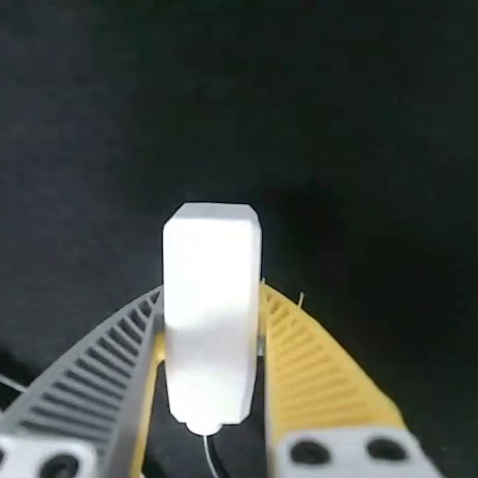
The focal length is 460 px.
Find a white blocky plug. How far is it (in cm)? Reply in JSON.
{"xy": [210, 260], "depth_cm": 10.3}
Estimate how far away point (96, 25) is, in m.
0.12
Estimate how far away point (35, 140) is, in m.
0.13
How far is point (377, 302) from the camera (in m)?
0.14
